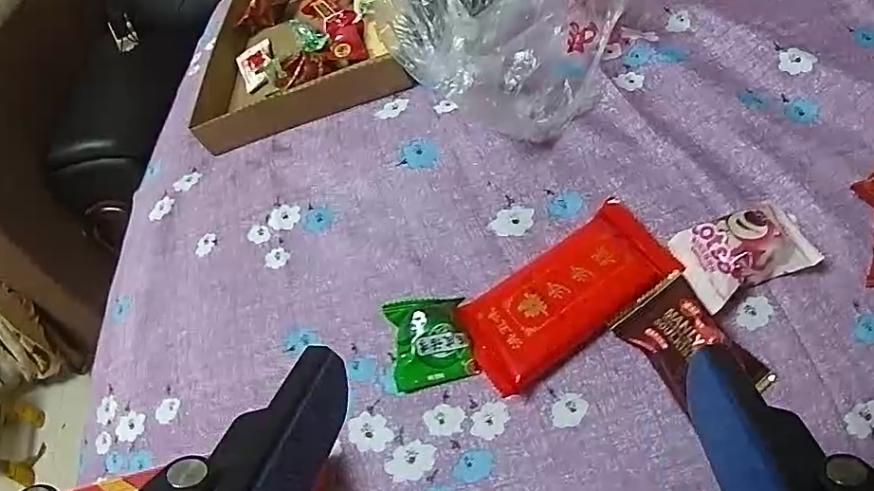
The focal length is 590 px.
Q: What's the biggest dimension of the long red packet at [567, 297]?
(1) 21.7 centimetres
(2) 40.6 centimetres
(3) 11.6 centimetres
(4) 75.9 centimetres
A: 3
